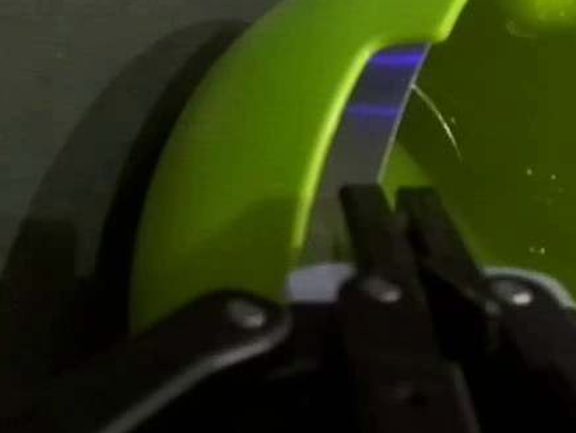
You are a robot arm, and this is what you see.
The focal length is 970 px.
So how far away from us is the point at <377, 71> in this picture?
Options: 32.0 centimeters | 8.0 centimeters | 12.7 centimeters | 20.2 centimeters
20.2 centimeters
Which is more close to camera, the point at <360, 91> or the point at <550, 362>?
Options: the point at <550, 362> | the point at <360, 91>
the point at <550, 362>
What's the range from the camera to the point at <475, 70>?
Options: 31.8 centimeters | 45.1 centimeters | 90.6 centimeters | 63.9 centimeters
31.8 centimeters
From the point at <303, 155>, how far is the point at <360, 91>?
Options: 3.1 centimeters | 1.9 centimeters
1.9 centimeters
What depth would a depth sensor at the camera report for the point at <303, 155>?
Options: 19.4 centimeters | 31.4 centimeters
19.4 centimeters
